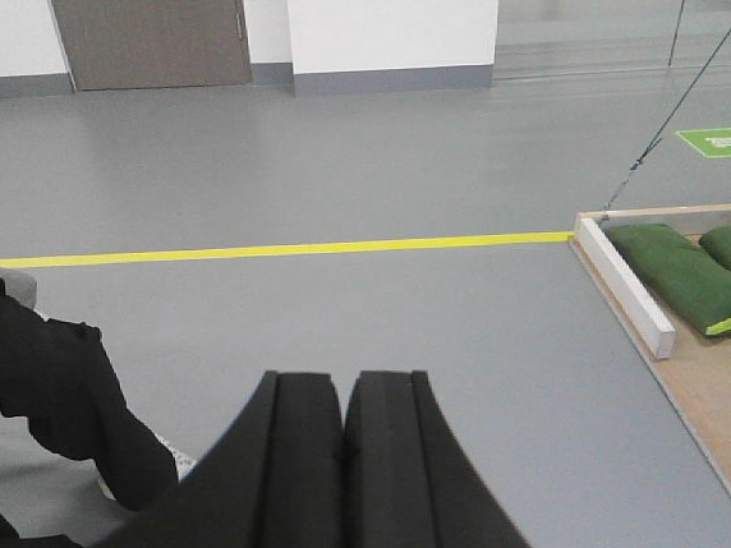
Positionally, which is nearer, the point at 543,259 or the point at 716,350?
the point at 716,350

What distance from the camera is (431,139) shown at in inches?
100.13

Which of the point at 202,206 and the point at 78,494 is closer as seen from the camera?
the point at 78,494

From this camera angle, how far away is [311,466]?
105mm

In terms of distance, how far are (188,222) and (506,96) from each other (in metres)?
1.635

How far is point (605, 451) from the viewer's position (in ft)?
4.034

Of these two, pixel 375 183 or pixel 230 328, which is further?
pixel 375 183

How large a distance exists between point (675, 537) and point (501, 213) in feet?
3.687

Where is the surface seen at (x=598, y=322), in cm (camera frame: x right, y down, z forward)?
(55.8, 11.6, 154.5)

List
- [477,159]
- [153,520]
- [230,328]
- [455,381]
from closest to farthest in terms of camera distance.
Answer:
[153,520]
[455,381]
[230,328]
[477,159]

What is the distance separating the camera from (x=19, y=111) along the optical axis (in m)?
3.083

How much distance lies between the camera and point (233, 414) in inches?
52.93

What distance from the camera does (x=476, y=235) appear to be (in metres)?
1.909

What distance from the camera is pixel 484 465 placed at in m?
1.208

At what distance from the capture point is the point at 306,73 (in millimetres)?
3008

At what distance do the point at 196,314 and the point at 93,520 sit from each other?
59.9cm

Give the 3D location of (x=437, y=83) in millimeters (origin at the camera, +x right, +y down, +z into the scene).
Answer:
(348, -924, 3054)

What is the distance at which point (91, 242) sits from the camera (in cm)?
198.0

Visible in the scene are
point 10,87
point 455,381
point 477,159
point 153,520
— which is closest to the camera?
point 153,520

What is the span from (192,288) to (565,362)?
3.233 ft

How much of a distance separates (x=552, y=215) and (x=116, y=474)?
4.903 feet

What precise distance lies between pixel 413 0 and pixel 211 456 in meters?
3.027

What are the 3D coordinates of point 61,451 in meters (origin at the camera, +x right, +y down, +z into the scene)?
(-0.400, 0.234, 0.837)
